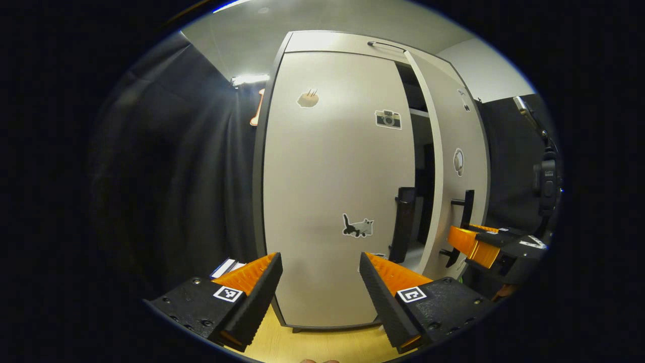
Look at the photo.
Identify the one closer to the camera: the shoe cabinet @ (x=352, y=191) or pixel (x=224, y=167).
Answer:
shoe cabinet @ (x=352, y=191)
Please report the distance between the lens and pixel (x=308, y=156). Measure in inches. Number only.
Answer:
9.4
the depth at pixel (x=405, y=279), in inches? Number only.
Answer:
3.4
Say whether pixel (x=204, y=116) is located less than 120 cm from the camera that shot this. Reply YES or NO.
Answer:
YES
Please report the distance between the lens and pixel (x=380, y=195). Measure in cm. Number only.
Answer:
24.5
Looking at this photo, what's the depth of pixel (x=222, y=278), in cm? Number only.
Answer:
8.1
